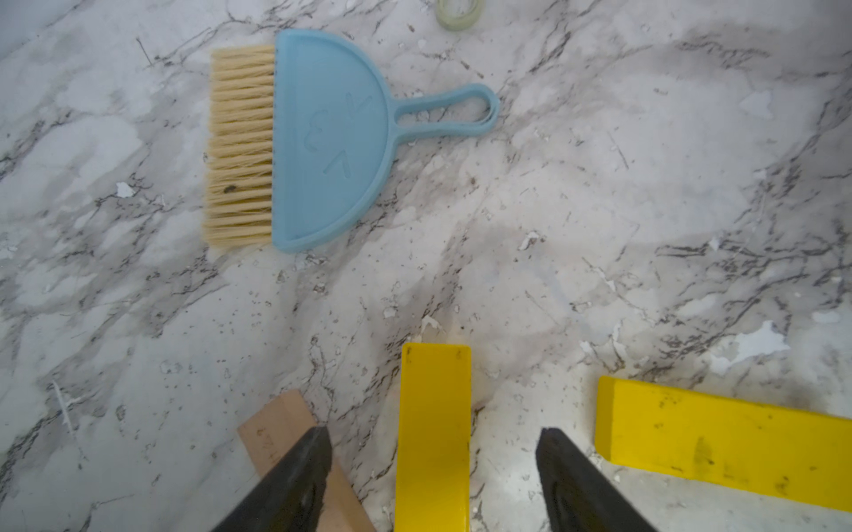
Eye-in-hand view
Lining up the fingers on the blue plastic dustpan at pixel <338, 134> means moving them 1.9 in left and 3.0 in up.
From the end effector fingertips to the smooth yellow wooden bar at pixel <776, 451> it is 5.2 in.
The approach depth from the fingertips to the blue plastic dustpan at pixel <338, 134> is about 4.5 in.
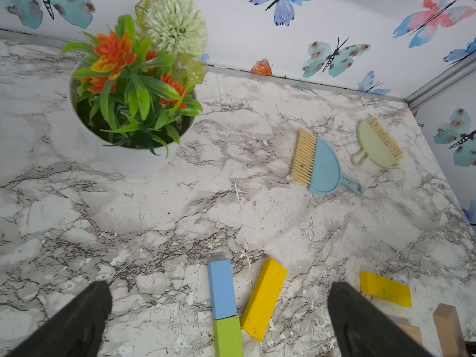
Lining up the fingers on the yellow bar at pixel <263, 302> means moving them 2.3 in right and 7.9 in down.
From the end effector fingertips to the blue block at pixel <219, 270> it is 8.6 in.
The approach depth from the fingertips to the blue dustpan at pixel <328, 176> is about 12.5 in.
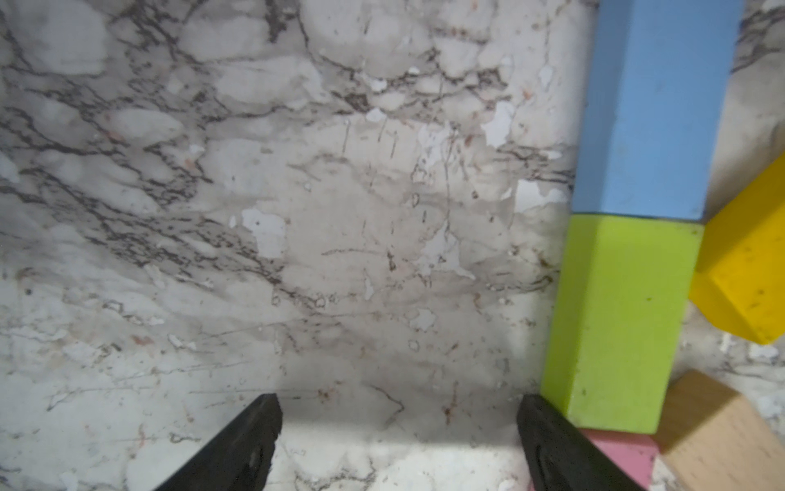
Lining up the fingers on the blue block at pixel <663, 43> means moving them 2.7 in right and 4.0 in up.
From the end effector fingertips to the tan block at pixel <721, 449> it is 4.2 in.
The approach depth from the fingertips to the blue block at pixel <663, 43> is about 0.9 in.
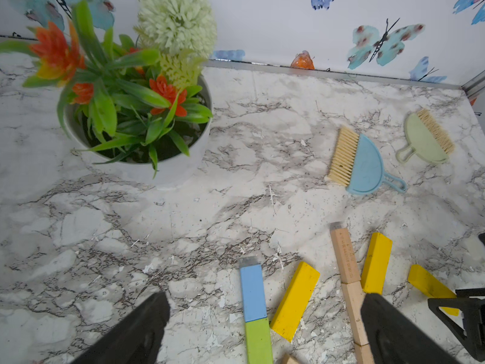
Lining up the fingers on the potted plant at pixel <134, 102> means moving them 3.6 in left and 2.8 in up.
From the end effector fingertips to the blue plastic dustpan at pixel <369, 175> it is 13.9 in.
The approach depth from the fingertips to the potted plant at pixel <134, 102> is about 3.6 in.
